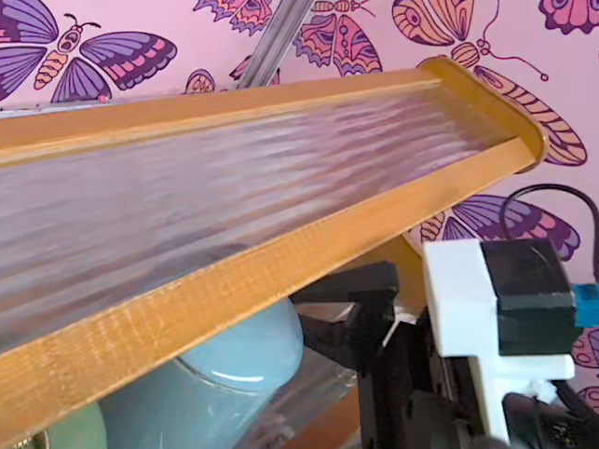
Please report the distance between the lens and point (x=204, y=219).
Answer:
23.8 cm
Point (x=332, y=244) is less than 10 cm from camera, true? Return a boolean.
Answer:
False
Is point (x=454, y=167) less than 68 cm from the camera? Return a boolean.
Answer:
True
